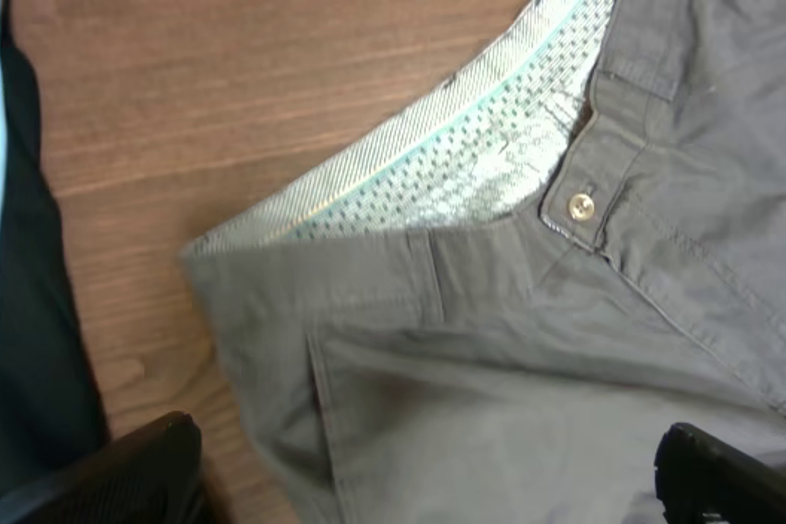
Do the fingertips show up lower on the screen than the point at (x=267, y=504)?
No
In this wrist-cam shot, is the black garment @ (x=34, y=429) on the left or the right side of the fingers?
Left
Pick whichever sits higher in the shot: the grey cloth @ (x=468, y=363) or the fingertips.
The grey cloth @ (x=468, y=363)
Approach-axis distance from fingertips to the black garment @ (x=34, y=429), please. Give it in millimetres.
About 98 mm
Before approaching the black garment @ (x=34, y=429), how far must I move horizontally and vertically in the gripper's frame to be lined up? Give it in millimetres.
Left 187 mm, then down 95 mm
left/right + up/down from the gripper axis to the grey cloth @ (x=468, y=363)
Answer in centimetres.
Right 2.1 cm, then down 9.5 cm
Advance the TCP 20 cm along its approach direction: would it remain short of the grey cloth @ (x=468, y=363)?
No
